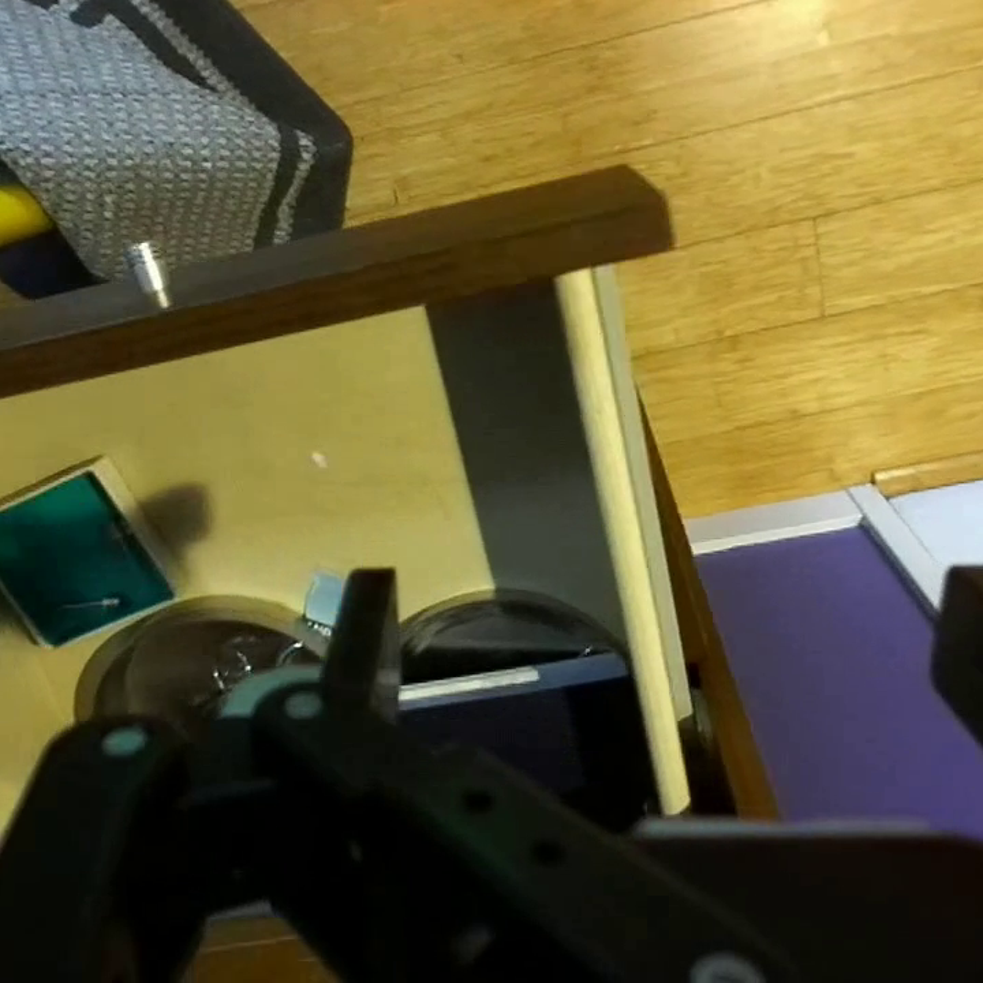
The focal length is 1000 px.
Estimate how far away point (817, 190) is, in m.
1.31
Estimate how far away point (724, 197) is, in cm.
132.4
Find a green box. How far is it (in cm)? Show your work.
Pixel: (71, 556)
Endpoints: (35, 486), (98, 630)
Span in the image = sqrt((98 - 35)^2 + (630 - 486)^2) = 157 px
True span: about 7.3 cm
Distance from the camera = focal length * true span / span in the image = 1000 * 7.3 / 157 = 46.5 cm
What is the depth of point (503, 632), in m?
0.46
